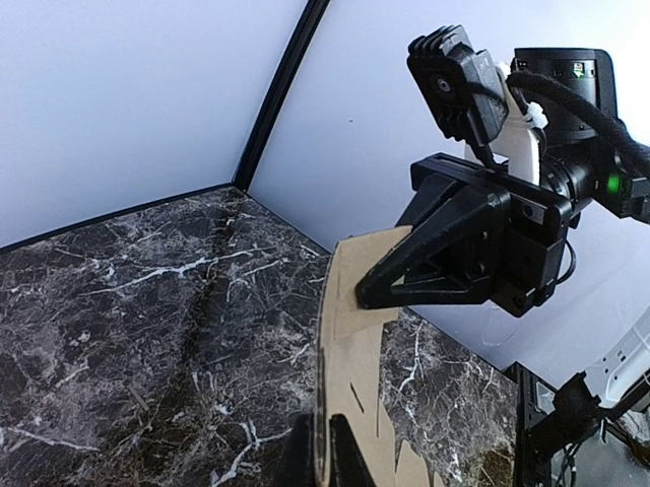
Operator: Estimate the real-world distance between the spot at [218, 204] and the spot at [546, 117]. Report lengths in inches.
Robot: 22.4
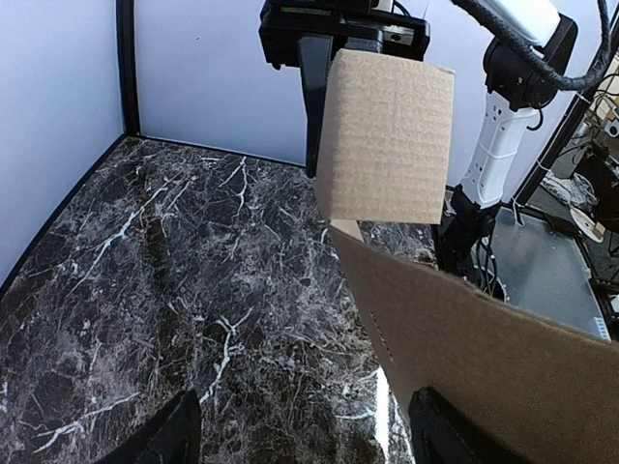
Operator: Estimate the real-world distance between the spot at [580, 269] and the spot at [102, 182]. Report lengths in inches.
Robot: 45.6
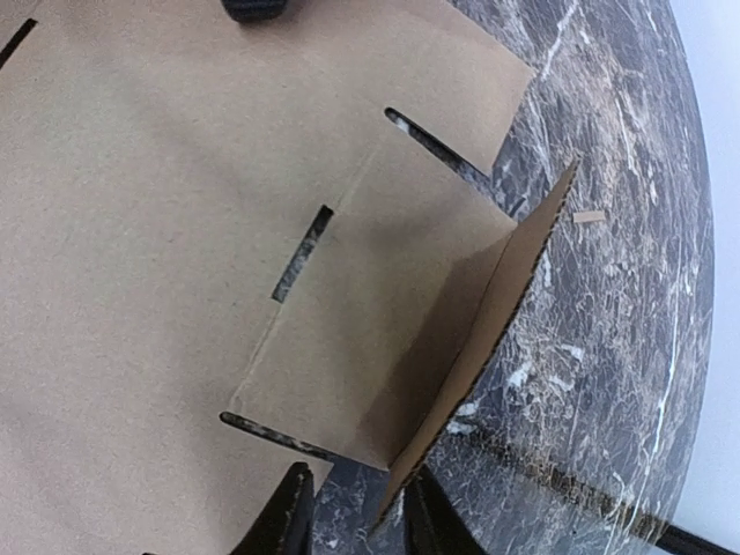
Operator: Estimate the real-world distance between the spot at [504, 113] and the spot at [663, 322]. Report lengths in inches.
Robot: 8.1
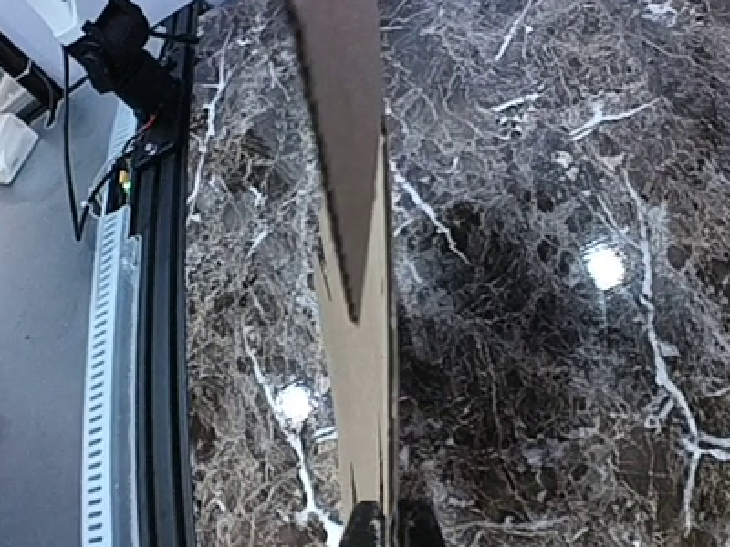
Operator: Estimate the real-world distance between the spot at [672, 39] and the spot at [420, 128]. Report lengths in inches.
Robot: 8.4
